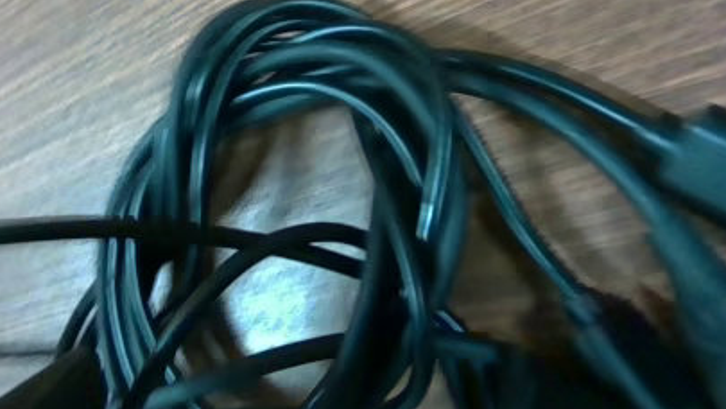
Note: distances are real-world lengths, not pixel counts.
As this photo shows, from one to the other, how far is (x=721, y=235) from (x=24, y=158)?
17.1 centimetres

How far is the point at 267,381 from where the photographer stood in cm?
12.5

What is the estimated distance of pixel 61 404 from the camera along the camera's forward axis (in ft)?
0.263

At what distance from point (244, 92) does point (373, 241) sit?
4.3 centimetres

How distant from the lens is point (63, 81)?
0.517 feet

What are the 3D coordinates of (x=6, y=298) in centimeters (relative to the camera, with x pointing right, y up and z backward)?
(-10.5, -2.8, -16.4)

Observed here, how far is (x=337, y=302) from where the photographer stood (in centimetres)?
12.0

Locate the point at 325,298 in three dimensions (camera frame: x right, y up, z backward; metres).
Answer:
(-0.008, -0.019, -0.121)

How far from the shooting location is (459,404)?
10.5cm

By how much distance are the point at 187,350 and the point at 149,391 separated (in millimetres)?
21

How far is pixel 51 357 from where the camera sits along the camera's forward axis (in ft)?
0.507

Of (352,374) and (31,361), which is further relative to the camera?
(31,361)

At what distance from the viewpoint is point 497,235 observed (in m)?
0.107

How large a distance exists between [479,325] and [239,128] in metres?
0.063

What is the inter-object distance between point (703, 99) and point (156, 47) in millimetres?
119

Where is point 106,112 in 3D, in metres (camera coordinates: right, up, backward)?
(-0.069, 0.025, -0.150)

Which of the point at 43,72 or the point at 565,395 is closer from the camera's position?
the point at 565,395

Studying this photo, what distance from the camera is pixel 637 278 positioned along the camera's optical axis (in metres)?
0.098

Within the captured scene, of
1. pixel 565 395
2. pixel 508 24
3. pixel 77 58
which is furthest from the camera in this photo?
pixel 77 58

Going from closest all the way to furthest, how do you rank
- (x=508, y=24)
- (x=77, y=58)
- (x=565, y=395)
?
1. (x=565, y=395)
2. (x=508, y=24)
3. (x=77, y=58)

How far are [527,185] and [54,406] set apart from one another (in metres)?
0.082

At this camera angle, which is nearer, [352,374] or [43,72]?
[352,374]

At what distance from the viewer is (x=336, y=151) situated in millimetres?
121
